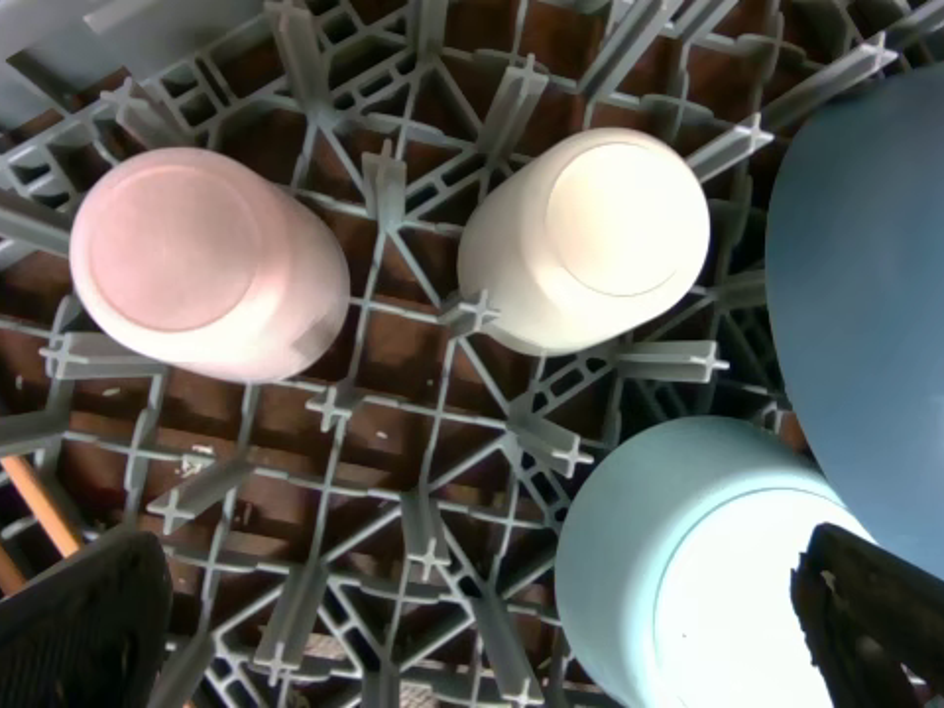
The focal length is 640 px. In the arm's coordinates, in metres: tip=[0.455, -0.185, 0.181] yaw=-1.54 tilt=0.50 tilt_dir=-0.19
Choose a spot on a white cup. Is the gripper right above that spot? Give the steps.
White cup: at (585, 242)
Spot straight below the gripper: (424, 460)
Gap right in the picture ≈ 0.039 m
Gap up in the picture ≈ 0.070 m
Picture right, in the arm's axes = (cos(yaw), sin(yaw)) = (cos(-1.54), sin(-1.54)) = (0.031, -1.000)
Picture up, in the arm's axes = (-sin(yaw), cos(yaw)) = (1.000, 0.031)
Move = gap right × picture right + gap up × picture up = 0.039 × (0.031, -1.000) + 0.070 × (1.000, 0.031) = (0.071, -0.037) m
Goal = tip + move = (0.455, -0.185) + (0.071, -0.037) = (0.526, -0.222) m
Length of the move = √(0.071² + (-0.037)²) = 0.080 m
Lined up (within 0.02 m)? 0.080 ≥ 0.02, so no
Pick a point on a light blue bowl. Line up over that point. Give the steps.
Light blue bowl: at (939, 219)
Spot straight below the gripper: (424, 460)
Gap right in the picture ≈ 0.146 m
Gap up in the picture ≈ 0.081 m
Picture right, in the arm's axes = (cos(yaw), sin(yaw)) = (cos(-1.54), sin(-1.54)) = (0.031, -1.000)
Picture up, in the arm's axes = (-sin(yaw), cos(yaw)) = (1.000, 0.031)
Move = gap right × picture right + gap up × picture up = 0.146 × (0.031, -1.000) + 0.081 × (1.000, 0.031) = (0.086, -0.143) m
Goal = tip + move = (0.455, -0.185) + (0.086, -0.143) = (0.541, -0.328) m
Length of the move = √(0.086² + (-0.143)²) = 0.167 m
Lined up already (within 0.02 m)? 0.167 ≥ 0.02, so no
